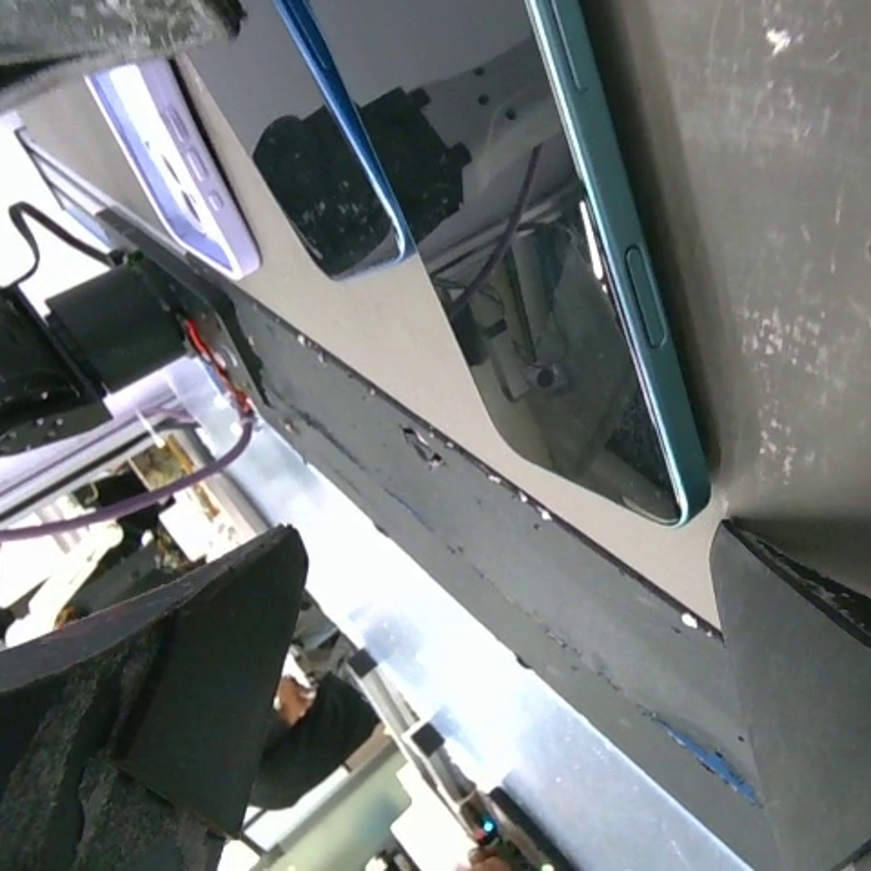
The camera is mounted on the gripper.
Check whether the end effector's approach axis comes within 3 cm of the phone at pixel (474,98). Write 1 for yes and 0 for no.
0
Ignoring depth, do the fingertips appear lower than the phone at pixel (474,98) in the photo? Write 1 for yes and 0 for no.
1
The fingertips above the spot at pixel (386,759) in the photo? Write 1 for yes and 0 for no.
1
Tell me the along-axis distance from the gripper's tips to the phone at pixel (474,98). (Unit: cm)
3.8
